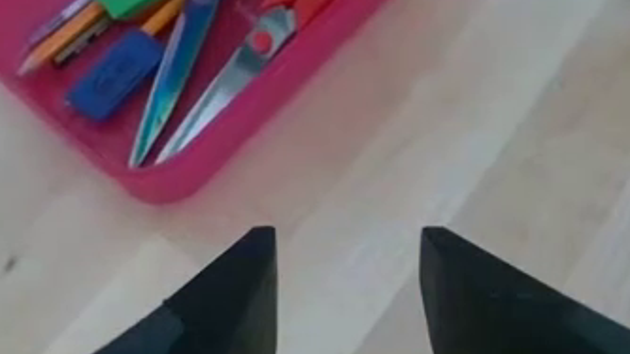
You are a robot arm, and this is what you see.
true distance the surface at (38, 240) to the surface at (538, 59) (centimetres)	23
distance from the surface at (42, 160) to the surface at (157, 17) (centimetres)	9
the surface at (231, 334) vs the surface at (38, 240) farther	surface at (38, 240)
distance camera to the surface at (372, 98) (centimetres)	27
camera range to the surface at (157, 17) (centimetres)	29
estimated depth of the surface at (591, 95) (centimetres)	26
